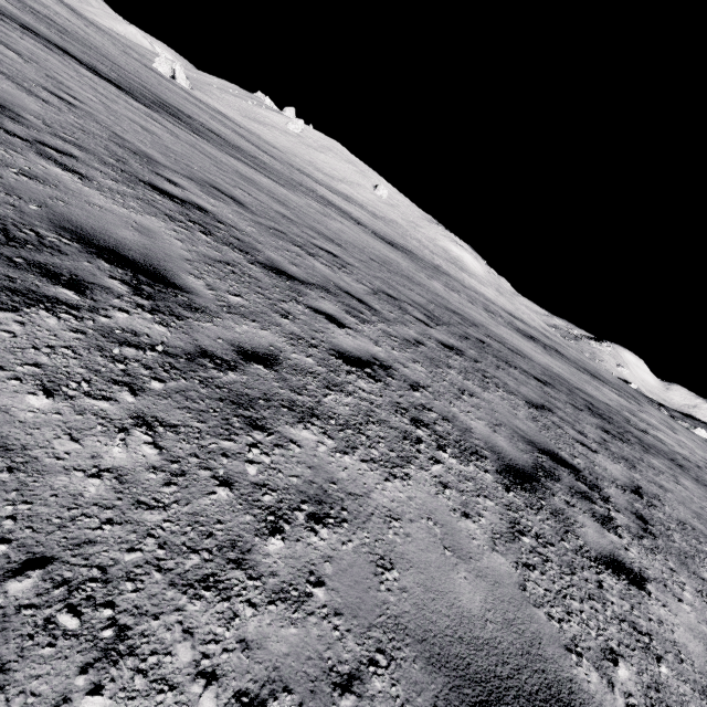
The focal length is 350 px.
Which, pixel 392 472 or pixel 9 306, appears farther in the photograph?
pixel 392 472

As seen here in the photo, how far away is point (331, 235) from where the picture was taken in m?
12.6

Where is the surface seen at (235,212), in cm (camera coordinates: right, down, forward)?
(-235, -281, 706)

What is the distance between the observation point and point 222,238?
5141 millimetres

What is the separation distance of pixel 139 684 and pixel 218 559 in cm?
43

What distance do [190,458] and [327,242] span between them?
967cm

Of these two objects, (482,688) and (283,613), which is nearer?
(283,613)

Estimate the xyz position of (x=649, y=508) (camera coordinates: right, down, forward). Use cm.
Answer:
(476, 250, 570)

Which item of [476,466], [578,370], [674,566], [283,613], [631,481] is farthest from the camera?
[578,370]

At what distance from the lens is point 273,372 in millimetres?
2850

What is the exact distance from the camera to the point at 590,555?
10.7 feet

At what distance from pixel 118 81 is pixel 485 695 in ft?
79.7

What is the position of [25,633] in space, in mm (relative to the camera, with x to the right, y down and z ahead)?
(-907, 776, 979)

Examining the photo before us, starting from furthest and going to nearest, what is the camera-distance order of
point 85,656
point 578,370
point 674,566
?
1. point 578,370
2. point 674,566
3. point 85,656

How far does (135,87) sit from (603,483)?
2645cm

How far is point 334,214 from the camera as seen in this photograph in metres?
22.0

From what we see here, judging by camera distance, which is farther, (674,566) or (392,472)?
(674,566)

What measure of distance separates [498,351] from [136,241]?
1044 centimetres

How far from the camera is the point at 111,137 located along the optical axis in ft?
21.4

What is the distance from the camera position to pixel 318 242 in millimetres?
9703

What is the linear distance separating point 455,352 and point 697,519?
5688mm

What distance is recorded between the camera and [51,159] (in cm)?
402

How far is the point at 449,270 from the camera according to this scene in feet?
180
